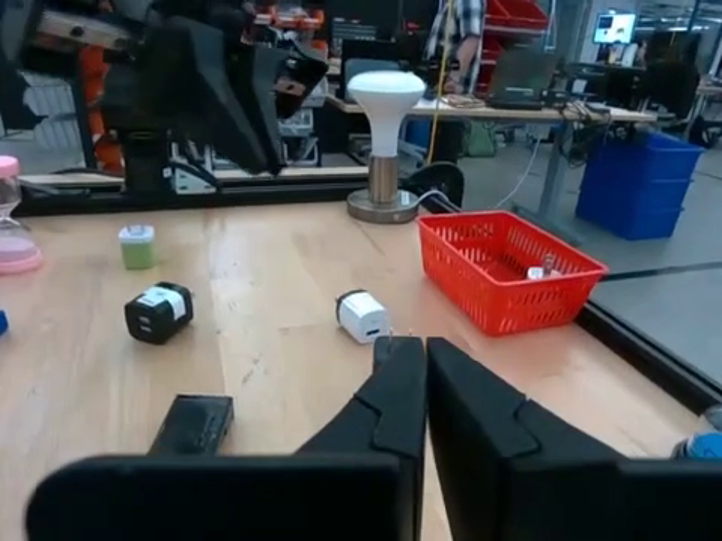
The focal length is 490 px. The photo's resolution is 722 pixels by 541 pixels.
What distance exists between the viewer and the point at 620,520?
0.034 meters

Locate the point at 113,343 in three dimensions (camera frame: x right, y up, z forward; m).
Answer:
(-0.185, -0.055, 0.368)

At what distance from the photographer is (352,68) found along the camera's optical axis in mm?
2124

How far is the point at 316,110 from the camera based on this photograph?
85.84 inches

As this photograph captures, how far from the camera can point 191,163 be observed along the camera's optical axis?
66.0 cm

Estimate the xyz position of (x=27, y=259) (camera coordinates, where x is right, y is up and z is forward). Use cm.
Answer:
(-31.0, 1.1, 45.9)

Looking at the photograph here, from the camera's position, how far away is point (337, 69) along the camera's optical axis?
2.215 metres

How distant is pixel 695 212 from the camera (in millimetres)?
3468

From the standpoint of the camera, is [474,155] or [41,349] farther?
[474,155]

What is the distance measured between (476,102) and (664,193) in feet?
4.265

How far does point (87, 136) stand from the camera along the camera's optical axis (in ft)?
7.438

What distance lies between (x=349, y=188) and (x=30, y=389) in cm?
46.9

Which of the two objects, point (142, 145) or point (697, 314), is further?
point (697, 314)

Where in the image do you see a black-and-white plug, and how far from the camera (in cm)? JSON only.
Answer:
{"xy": [158, 314], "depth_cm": 35.9}

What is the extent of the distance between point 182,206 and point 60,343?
0.306 meters

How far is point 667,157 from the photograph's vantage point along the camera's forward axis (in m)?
2.686

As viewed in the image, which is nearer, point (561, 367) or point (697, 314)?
point (561, 367)

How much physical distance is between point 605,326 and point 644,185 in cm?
279.3
